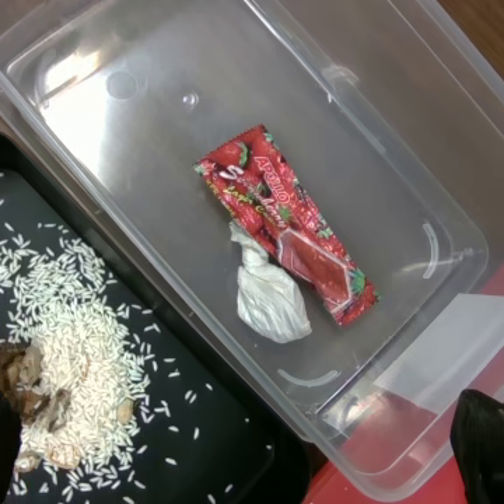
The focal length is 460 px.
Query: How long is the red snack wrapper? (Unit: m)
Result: 0.134 metres
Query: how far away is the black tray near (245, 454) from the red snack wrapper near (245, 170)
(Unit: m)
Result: 0.174 metres
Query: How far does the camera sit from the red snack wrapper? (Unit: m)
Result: 0.281 metres
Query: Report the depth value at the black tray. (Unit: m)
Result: 0.277 metres
